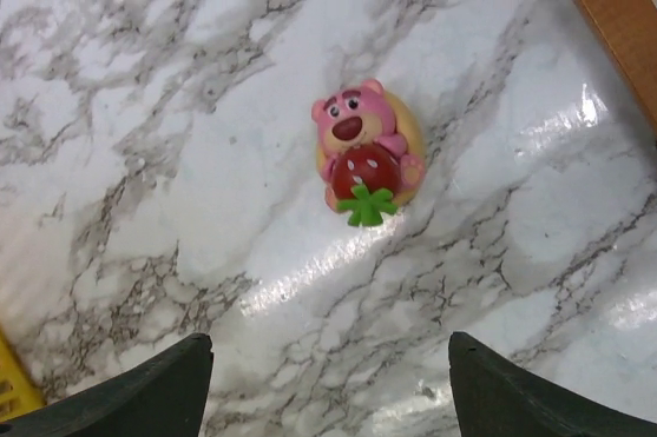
Right now, the yellow basket at [2, 394] is 11.5 in from the gripper tips.
